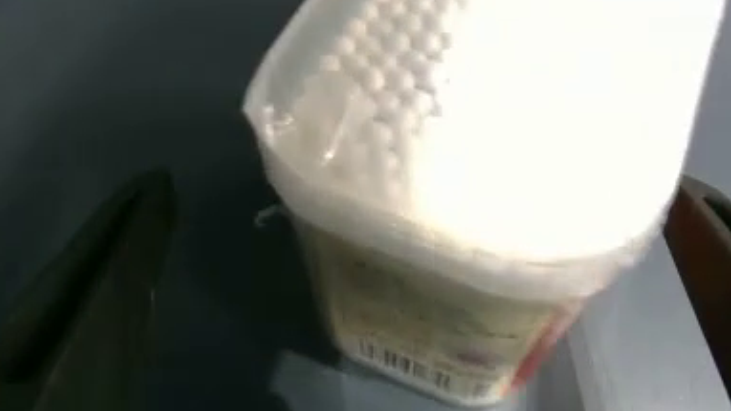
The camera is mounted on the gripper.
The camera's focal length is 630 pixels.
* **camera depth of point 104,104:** 200 millimeters
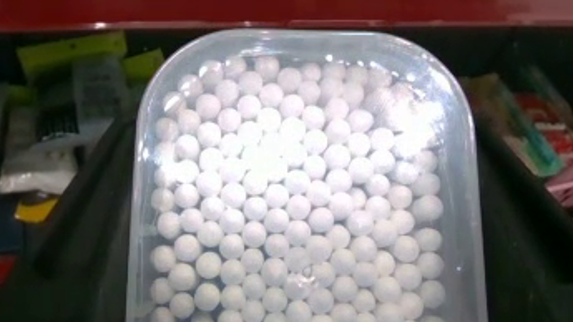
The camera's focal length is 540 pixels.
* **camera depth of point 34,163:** 674 millimeters
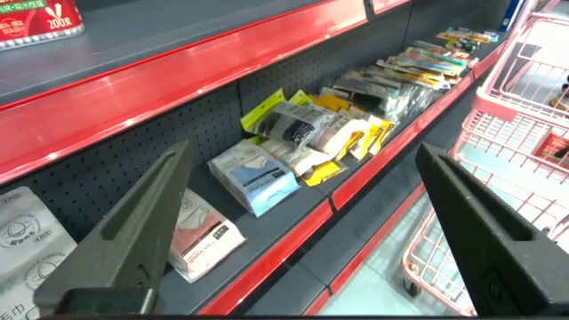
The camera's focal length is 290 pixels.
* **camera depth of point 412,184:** 1179 millimeters
